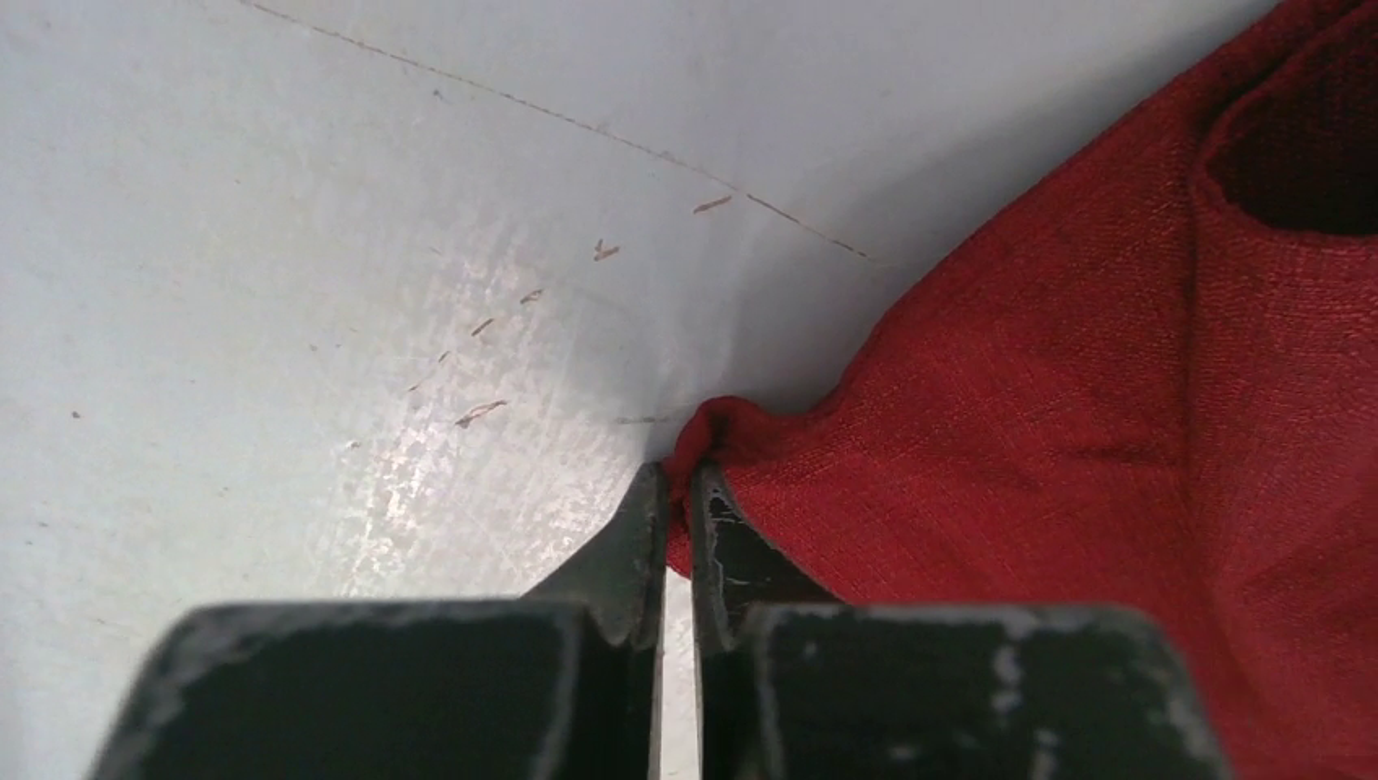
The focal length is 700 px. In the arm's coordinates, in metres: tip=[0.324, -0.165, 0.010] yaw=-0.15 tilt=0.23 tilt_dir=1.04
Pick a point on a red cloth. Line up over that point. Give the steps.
Red cloth: pixel (1087, 437)
Going straight down, the gripper lands at: (684, 473)
Error right in the picture: about 0.080 m
Error up in the picture: about 0.012 m
Picture right, in the arm's axes = (cos(yaw), sin(yaw)) = (cos(-0.15), sin(-0.15)) = (0.989, -0.149)
Picture up, in the arm's axes = (-sin(yaw), cos(yaw)) = (0.149, 0.989)
Move = error right * picture right + error up * picture up = 0.080 * (0.989, -0.149) + 0.012 * (0.149, 0.989) = (0.081, 0.000) m
Target = tip + move = (0.324, -0.165) + (0.081, 0.000) = (0.405, -0.165) m
Distance to move = sqrt(0.081^2 + 0.000^2) = 0.081 m
Lined up before the move (within 0.02 m)? 0.081 >= 0.02, so no
